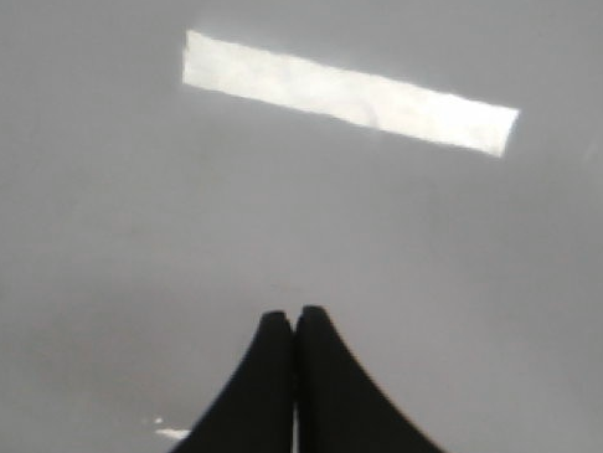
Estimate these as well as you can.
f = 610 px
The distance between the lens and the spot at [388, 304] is 8 inches.
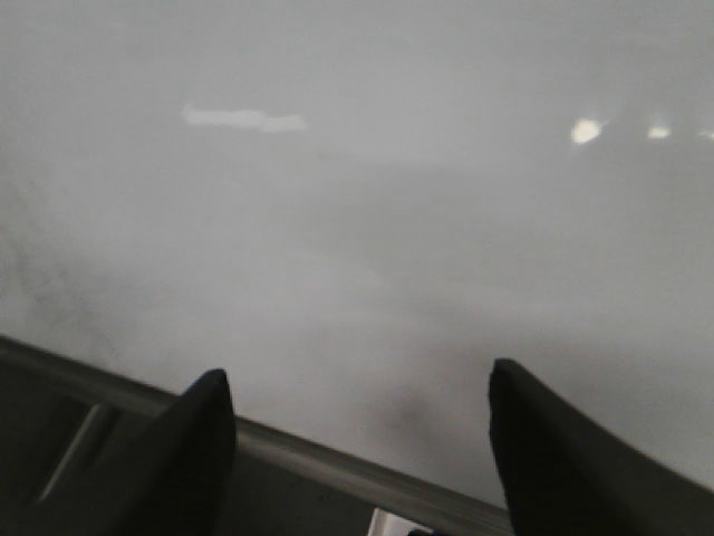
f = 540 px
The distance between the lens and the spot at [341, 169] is 8 inches.
